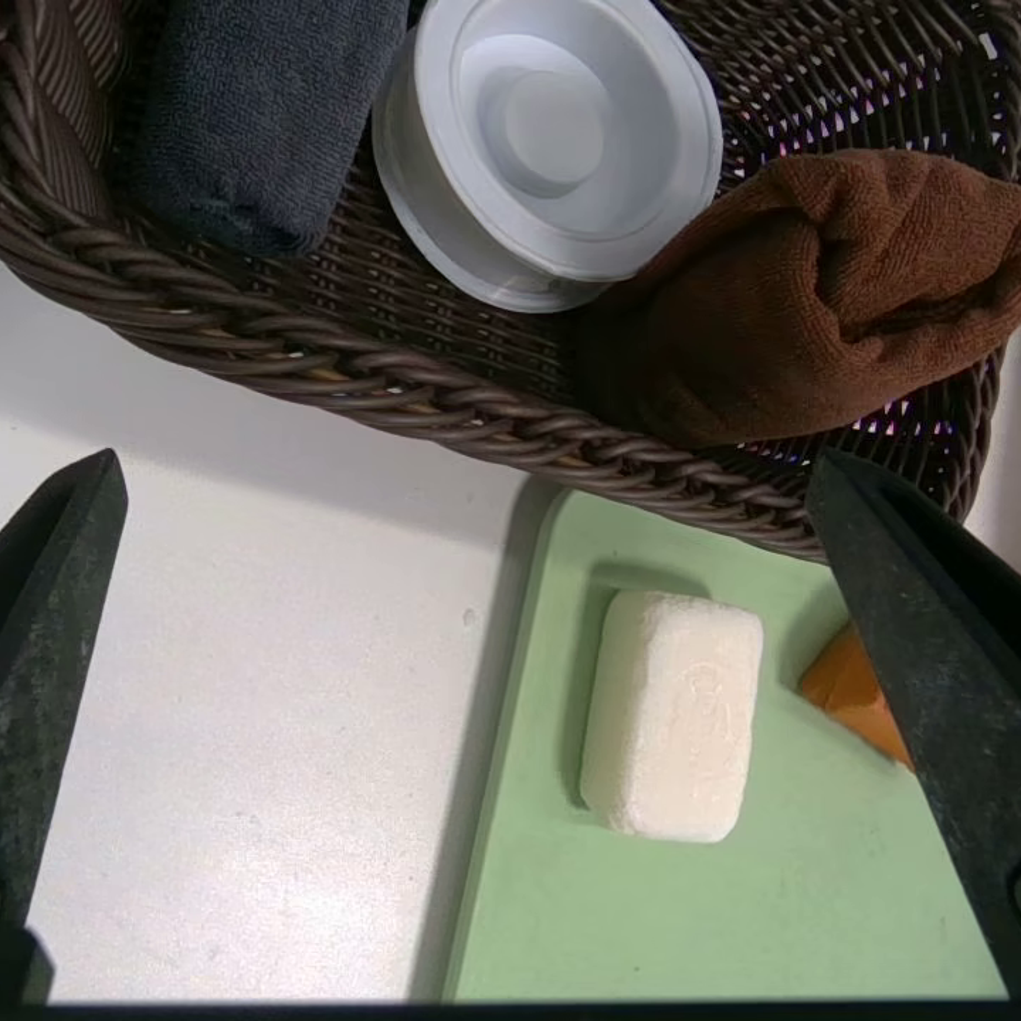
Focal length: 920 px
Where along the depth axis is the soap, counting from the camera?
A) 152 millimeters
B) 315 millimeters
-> B)
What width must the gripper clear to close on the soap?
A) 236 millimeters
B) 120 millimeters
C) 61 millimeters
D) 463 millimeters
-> C)
